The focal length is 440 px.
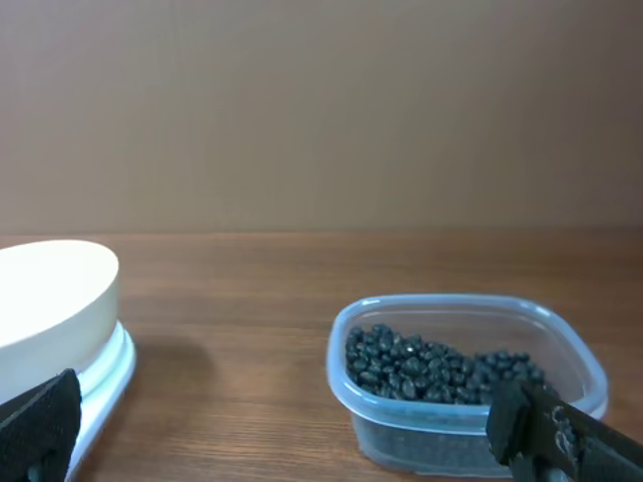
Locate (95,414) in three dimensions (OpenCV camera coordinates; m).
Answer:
(-0.164, 0.126, 0.304)

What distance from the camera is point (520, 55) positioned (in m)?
0.52

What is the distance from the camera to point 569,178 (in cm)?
58.1

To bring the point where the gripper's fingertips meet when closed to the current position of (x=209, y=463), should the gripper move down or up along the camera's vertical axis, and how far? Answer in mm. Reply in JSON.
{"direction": "down", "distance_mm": 118}

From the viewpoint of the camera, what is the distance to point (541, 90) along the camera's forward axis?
1.760 feet

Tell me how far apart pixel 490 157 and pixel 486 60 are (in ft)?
0.39

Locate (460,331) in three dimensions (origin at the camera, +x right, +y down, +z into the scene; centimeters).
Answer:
(10.5, 6.9, 33.8)

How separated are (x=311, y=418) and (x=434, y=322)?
0.386 feet

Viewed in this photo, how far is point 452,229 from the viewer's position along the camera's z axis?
0.62 meters

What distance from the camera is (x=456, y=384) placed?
286mm

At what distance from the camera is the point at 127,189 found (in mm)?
631

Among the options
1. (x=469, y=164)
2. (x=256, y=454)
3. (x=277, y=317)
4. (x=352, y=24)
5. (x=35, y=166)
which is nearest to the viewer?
(x=256, y=454)

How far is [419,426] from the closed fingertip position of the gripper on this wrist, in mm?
165

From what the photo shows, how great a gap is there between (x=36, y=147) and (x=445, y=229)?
1.988 ft

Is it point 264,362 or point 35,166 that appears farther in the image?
point 35,166

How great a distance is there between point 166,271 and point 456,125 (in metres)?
0.41

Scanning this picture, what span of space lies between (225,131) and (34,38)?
11.02 inches

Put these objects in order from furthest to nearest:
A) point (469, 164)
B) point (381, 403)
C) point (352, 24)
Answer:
point (469, 164)
point (352, 24)
point (381, 403)

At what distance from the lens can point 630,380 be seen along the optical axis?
0.35m

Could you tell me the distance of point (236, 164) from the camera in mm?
603

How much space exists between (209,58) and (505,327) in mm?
460

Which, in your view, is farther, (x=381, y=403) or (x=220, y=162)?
(x=220, y=162)

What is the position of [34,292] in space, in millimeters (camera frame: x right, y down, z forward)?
(-260, 47, 373)

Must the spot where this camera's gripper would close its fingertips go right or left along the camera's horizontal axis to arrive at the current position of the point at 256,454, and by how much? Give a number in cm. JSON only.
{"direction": "left", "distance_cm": 3.8}

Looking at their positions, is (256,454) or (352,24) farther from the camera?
(352,24)

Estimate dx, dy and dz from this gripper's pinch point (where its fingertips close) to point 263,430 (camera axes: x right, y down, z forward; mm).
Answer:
(-36, 104, 221)

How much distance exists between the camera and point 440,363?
0.30 metres
